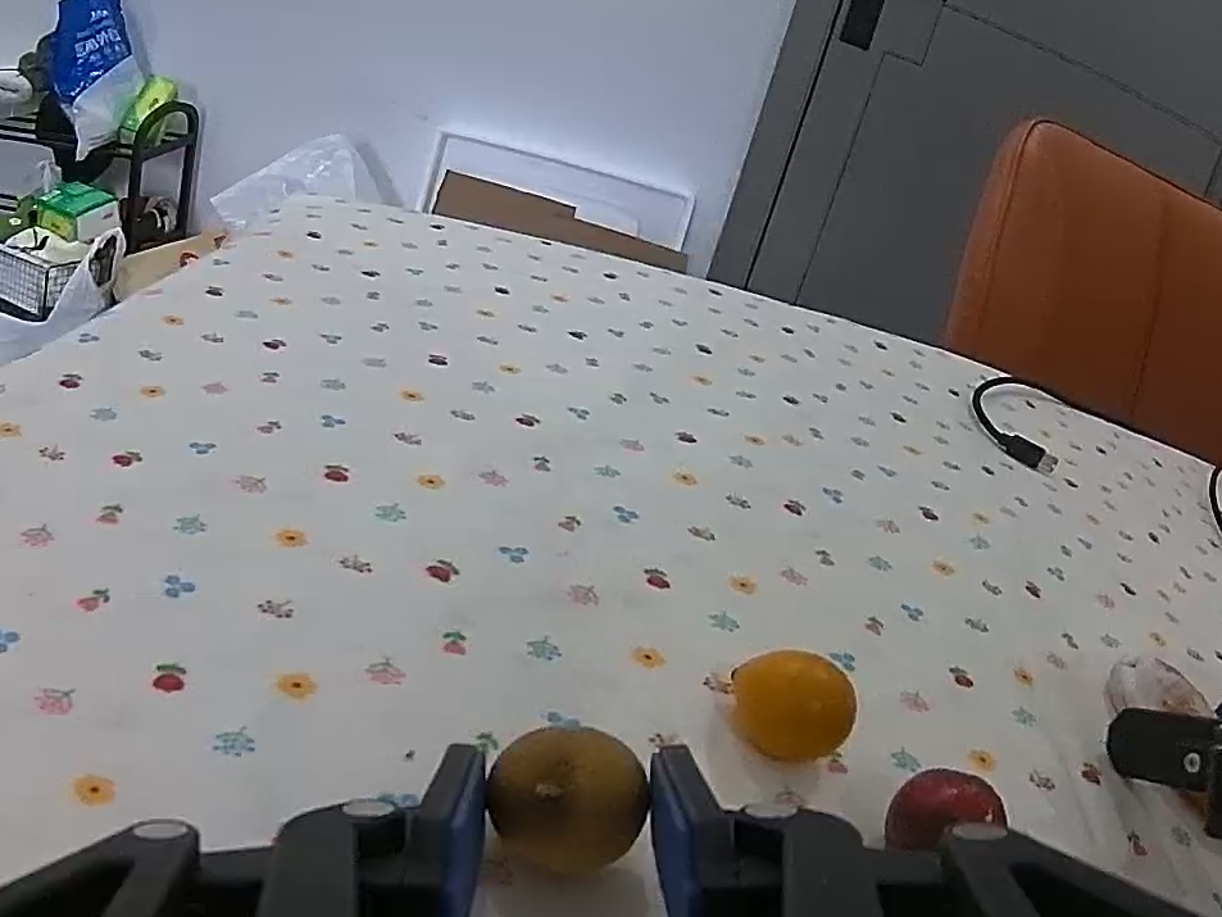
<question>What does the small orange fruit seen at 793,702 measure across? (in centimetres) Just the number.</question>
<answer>2.7</answer>
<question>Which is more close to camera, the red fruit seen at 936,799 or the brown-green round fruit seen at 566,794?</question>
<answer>brown-green round fruit</answer>
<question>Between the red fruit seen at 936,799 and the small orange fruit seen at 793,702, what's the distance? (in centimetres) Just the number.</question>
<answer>3.7</answer>
